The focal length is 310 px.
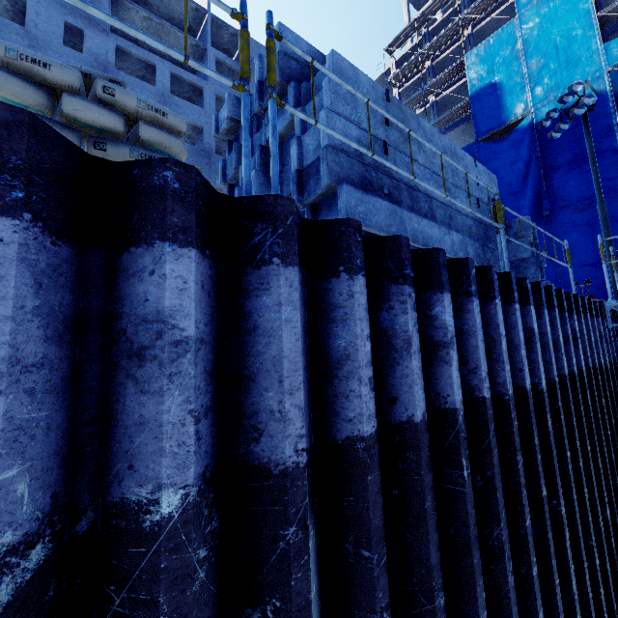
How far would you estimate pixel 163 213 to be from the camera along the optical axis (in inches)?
45.8

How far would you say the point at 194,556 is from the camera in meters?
1.07

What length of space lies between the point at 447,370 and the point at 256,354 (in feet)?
5.17

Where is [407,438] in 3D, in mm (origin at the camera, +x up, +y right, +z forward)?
(-816, 622, 1941)

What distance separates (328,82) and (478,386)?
3124 mm

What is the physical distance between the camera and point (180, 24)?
30859mm

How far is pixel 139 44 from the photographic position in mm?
28688

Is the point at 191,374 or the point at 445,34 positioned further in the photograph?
the point at 445,34

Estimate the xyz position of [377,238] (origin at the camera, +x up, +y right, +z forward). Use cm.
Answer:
(48, 47, 213)

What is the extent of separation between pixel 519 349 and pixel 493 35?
3377cm

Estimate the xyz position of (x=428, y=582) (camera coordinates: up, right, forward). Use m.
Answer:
(-1.62, 0.70, 1.83)

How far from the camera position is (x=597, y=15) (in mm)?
20078

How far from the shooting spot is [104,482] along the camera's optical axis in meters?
1.04

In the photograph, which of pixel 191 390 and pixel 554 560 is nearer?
pixel 191 390

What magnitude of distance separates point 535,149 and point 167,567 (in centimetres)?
2939

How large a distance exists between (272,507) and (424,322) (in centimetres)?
165

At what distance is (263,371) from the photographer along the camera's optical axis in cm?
139

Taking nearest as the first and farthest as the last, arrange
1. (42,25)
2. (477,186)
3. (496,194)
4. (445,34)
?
(496,194)
(477,186)
(42,25)
(445,34)

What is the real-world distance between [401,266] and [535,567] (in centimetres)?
296

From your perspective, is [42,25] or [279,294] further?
[42,25]

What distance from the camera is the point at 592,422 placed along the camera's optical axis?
464 cm

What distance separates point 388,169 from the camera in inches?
134

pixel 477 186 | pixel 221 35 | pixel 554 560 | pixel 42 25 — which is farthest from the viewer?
pixel 221 35
